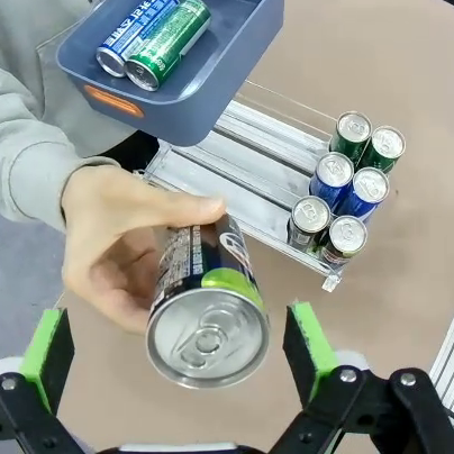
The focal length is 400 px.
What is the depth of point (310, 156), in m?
0.676
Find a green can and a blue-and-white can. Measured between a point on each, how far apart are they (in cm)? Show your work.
Green can: at (175, 35), depth ~ 47.1 cm
Blue-and-white can: at (126, 41), depth ~ 47.5 cm
Gap in the image plane ~ 6.1 cm
Depth gap = 47.5 - 47.1 = 0.4 cm
Total distance = sqrt(gap in the image plane**2 + depth gap**2) = sqrt(6.1**2 + 0.4**2) = 6.1 cm
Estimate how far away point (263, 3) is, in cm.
42.7
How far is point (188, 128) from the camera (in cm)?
42.5
